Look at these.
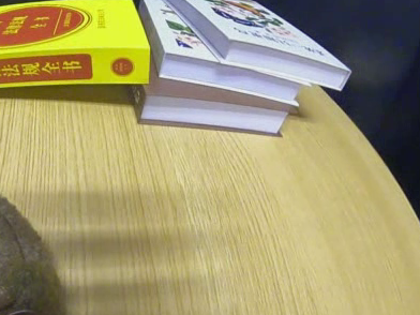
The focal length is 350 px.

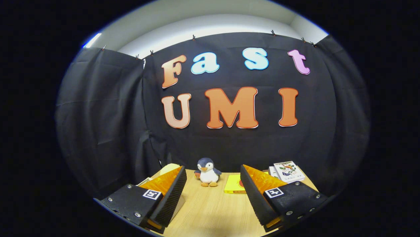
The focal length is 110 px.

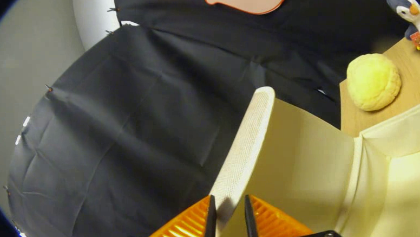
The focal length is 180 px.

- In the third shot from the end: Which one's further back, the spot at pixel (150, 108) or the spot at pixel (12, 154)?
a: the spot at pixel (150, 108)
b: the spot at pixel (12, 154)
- a
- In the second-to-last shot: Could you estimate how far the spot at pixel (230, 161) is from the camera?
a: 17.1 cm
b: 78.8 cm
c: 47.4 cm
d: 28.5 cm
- b
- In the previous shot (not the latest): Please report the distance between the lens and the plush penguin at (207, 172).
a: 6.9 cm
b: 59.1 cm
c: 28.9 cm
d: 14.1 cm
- b
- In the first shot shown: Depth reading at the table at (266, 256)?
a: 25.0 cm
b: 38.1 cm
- a
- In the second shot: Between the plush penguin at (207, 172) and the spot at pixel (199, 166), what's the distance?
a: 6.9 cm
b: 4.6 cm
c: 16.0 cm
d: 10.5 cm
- a
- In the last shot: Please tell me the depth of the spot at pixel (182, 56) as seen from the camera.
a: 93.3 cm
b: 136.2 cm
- a
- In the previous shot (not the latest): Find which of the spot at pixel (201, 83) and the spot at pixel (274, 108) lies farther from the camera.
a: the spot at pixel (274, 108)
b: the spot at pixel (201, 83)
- b
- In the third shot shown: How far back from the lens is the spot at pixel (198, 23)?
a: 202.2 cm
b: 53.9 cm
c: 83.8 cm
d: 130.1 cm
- c
